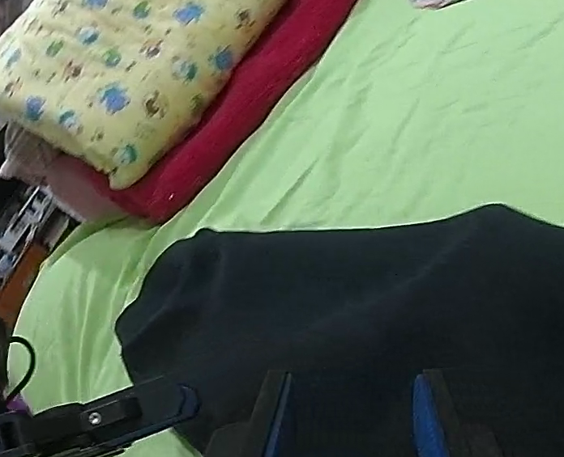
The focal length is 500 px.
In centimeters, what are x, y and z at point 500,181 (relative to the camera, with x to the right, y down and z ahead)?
(11.3, -2.6, 24.1)

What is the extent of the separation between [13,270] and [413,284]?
2454mm

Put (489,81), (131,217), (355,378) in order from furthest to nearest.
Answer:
(131,217) → (489,81) → (355,378)

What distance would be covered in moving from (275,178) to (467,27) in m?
0.207

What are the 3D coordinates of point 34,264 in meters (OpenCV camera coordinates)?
(-1.254, 0.161, 2.283)

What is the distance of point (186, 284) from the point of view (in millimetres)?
343

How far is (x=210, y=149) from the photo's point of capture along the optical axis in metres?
0.527

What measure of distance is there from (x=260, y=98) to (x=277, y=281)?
30.3cm

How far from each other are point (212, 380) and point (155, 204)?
0.320 metres

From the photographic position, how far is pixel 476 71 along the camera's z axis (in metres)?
0.313

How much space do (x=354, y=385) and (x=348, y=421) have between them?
0.62 inches

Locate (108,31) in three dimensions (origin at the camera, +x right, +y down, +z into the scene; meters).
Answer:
(-0.210, -0.231, 0.530)

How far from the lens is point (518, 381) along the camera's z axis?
0.480 feet

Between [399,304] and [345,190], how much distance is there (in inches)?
5.88

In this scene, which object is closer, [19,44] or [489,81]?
[489,81]

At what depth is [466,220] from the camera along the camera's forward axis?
0.207m

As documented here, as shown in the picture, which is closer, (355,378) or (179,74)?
(355,378)

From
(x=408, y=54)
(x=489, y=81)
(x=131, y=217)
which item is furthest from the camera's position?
(x=131, y=217)

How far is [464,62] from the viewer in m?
0.331

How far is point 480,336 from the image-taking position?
166 mm

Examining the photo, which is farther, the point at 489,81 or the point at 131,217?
the point at 131,217

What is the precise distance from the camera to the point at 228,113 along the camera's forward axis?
529 millimetres

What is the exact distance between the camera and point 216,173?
53.7 cm
